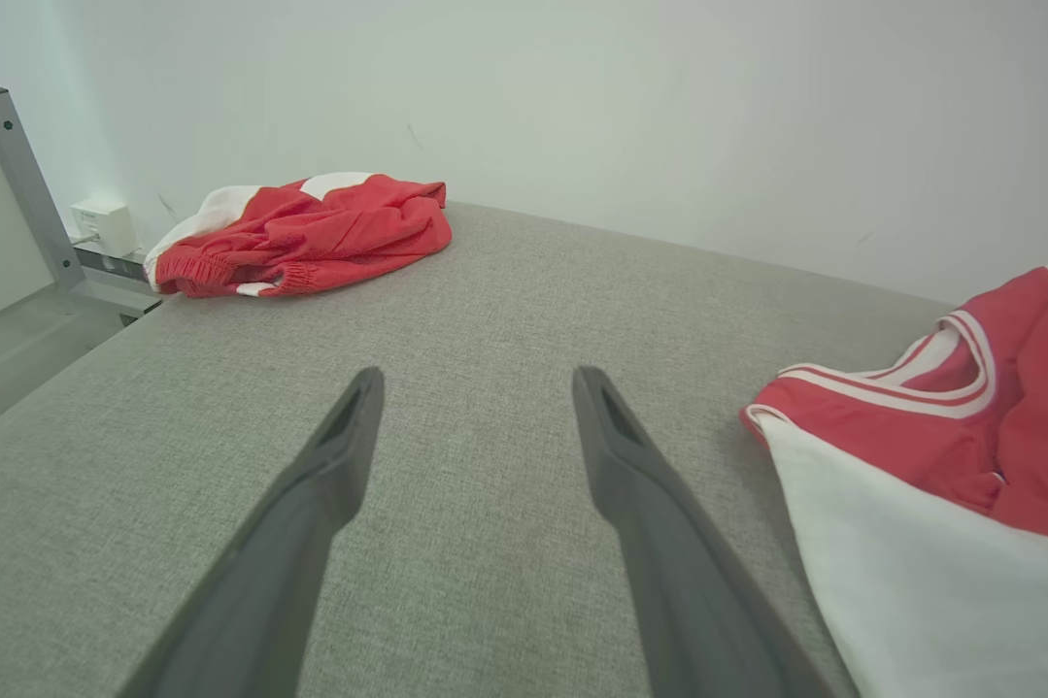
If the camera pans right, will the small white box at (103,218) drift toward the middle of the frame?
No
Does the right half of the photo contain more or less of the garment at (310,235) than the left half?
Less
